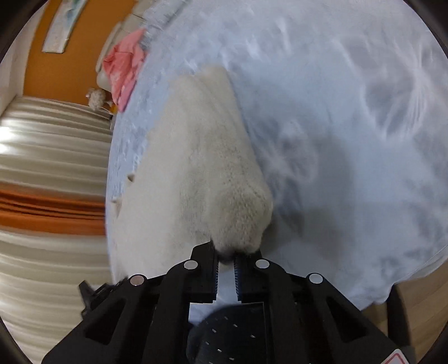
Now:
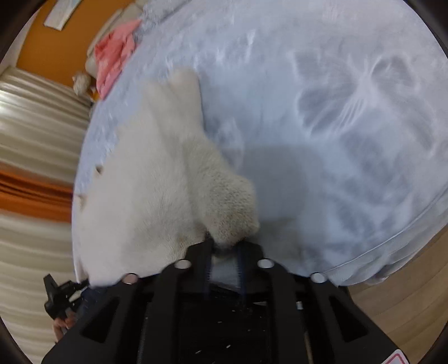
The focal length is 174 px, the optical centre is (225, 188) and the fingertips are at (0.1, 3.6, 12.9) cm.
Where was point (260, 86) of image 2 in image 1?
[315, 79]
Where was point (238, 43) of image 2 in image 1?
[270, 33]
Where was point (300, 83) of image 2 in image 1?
[359, 76]
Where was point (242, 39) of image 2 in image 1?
[273, 29]
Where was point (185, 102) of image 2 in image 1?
[223, 102]
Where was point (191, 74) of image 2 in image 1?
[221, 73]
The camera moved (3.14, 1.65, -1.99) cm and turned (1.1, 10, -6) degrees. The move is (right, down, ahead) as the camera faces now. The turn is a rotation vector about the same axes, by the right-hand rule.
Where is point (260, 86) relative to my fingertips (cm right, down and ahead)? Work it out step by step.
In image 1: (315, 79)
Lens distortion: too large to triangulate
Depth: about 14.3 cm
Right of the camera: about 3.4 cm
Down from the camera: about -9.8 cm
From the fingertips = (right, down, depth) - fingertips = (3.4, -9.8, 14.3) - (0.1, 3.6, 12.9) = (3.3, -13.4, 1.4) cm
Is that point where the fingertips would close? no
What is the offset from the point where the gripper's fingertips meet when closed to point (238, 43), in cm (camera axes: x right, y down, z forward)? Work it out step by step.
In image 1: (270, 33)
Lens distortion: too large to triangulate
Depth: about 18.0 cm
Right of the camera: about 1.8 cm
Down from the camera: about -20.3 cm
From the fingertips = (right, down, depth) - fingertips = (1.8, -20.3, 18.0) - (0.1, 3.6, 12.9) = (1.7, -23.9, 5.1) cm
Is that point where the fingertips would close? no
